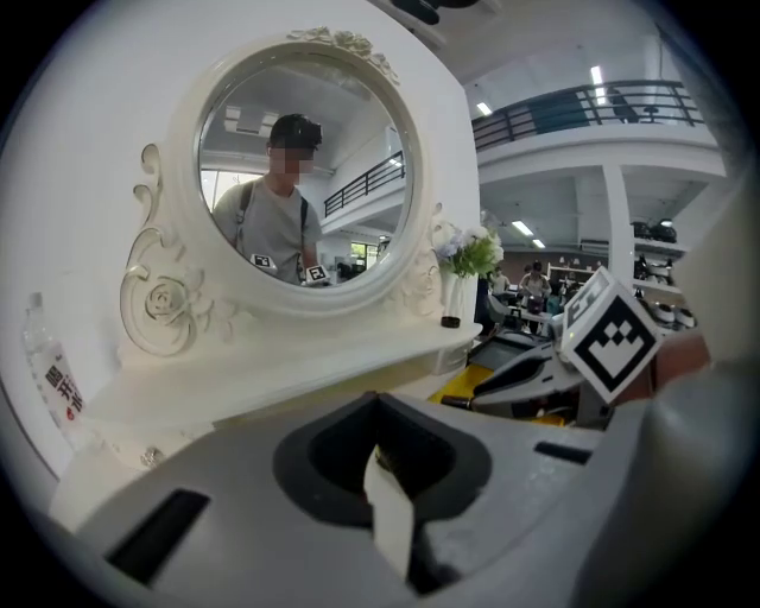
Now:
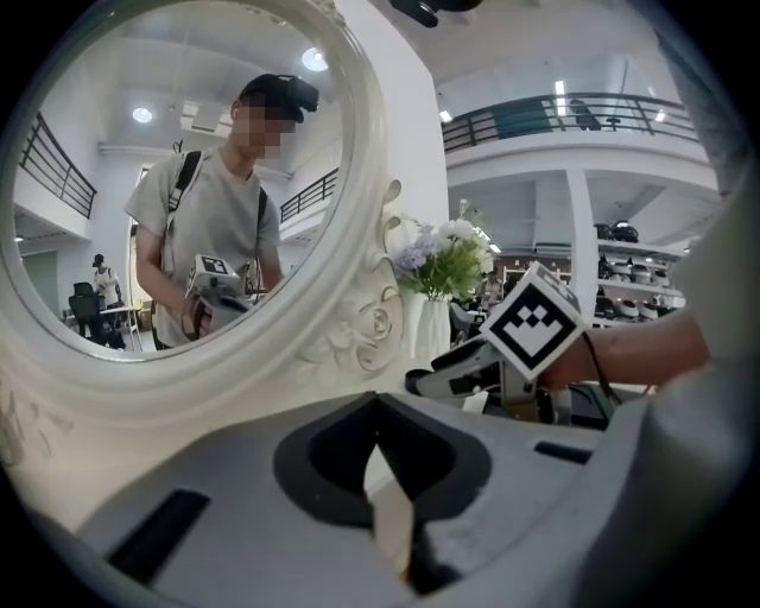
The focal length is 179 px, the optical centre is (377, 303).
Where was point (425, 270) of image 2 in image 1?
[456, 257]
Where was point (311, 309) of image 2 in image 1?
[398, 272]
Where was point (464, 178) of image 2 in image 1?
[504, 174]
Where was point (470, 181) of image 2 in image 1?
[510, 176]
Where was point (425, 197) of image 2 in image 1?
[459, 207]
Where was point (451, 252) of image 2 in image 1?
[474, 246]
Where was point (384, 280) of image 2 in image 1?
[431, 262]
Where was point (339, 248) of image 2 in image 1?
[410, 244]
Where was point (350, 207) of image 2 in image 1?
[415, 222]
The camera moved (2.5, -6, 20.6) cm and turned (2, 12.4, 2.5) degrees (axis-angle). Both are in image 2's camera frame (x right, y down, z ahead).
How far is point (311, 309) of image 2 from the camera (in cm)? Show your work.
In image 1: (398, 272)
Lens distortion: small
Corrected for the turn = (398, 272) rotated by (-2, -12.4, -2.5) degrees = (358, 278)
Parallax in x = 358 - 311 = 47 px
Pixels from centre = 358 - 377 = -19 px
Depth = (focal length * move right - pixels from centre * move ahead) / parallax = (179 * 2.5 - (-19) * 20.6) / 47 = (447.5 - (-391.4)) / 47 = 838.9 / 47 = 17.8 cm
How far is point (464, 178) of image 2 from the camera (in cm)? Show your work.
In image 1: (504, 174)
Lens distortion: too large to triangulate
Depth: about 206.7 cm
